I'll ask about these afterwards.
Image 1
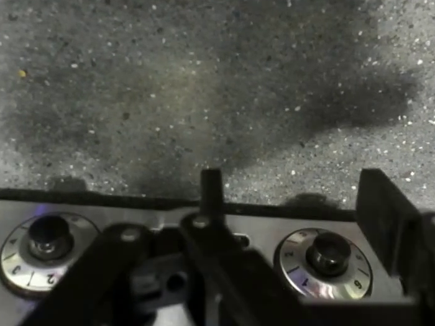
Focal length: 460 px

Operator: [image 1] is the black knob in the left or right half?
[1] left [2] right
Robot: [2] right
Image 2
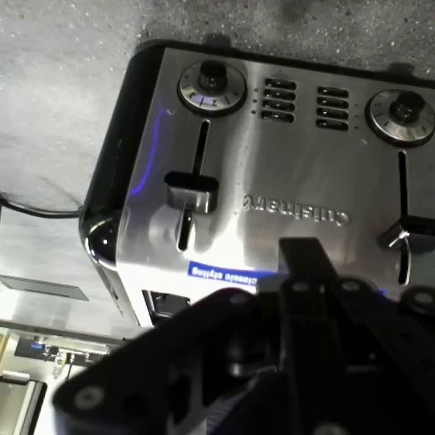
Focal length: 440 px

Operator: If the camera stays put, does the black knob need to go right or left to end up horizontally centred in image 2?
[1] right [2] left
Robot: [2] left
